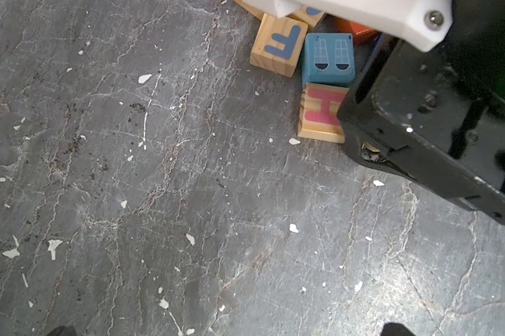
**The cube @ x=329, y=68: how wide?**
1.2 inches

